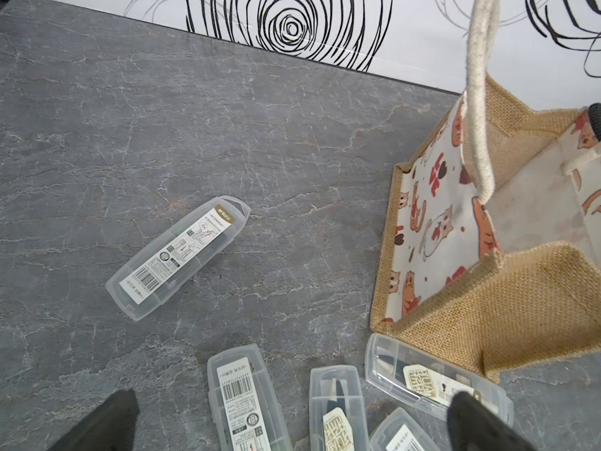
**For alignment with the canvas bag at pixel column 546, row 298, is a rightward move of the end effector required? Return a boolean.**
true

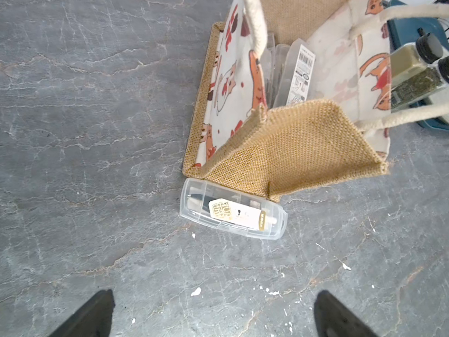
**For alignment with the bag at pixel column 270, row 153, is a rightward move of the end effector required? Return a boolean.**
true

